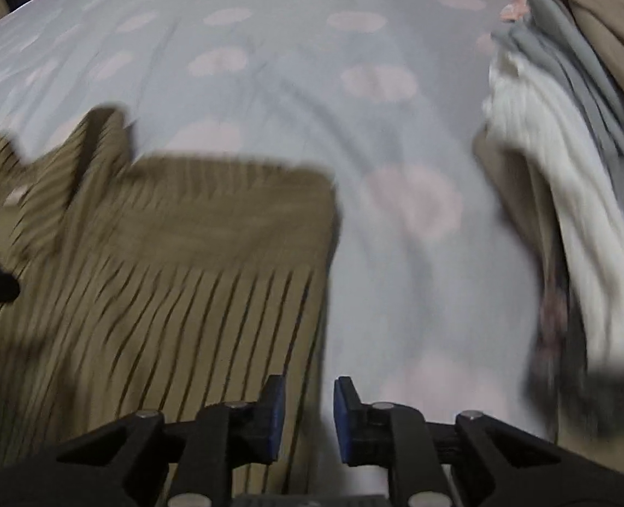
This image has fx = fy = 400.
The striped brown shirt at pixel (187, 271) sits 26 cm from the camera.
Measured from the camera, the spotted bed at pixel (296, 52) is 42 cm away.
The photo places the point at (537, 194) at a depth of 21 cm.
With the point at (322, 176) set to zero depth, the point at (404, 47) sits at 12 cm.
The Euclidean distance from the point at (404, 47) to the striped brown shirt at pixel (187, 271) measures 34 cm.
